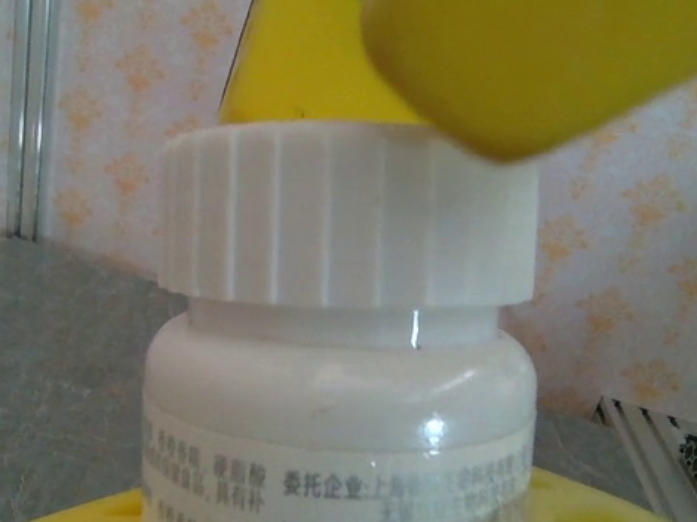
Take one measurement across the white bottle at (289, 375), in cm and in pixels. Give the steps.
Actual size ≈ 4.0 cm
Edge pixels: (146, 373), (534, 380)
Size in pixels = √((534 − 146)² + (380 − 373)²) = 388 px
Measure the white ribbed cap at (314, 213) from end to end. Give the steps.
Actual size ≈ 3.7 cm
Edge pixels: (163, 208), (535, 222)
Size in pixels = √((535 − 163)² + (222 − 208)²) = 372 px
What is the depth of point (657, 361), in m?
0.621
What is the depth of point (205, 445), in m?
0.052
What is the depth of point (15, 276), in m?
0.600
